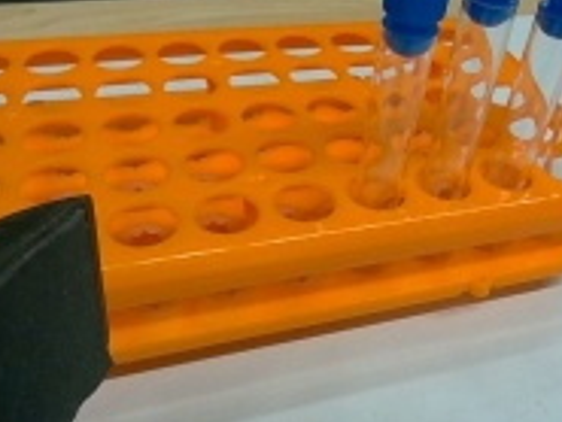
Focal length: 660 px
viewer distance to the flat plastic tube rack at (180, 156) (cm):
20.6
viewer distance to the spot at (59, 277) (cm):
8.2
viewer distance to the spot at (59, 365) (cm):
8.2
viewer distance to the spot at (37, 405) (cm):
7.8
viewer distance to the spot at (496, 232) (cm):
19.9
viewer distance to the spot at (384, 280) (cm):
20.5
